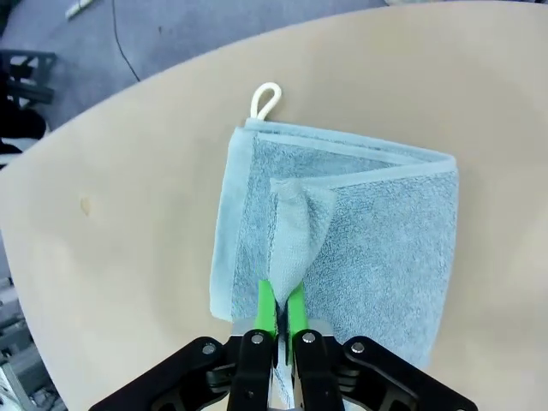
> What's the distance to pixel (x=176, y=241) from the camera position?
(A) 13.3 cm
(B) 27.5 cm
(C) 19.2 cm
B
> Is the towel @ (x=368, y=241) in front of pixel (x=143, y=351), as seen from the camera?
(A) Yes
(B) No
A
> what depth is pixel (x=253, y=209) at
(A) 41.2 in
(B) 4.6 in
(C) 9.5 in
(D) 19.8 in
C
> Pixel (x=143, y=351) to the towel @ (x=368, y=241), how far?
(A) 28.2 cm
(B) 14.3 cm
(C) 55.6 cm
A
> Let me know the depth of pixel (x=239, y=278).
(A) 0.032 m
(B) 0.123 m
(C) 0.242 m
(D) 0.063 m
C
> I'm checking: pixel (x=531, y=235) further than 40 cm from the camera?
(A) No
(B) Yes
A
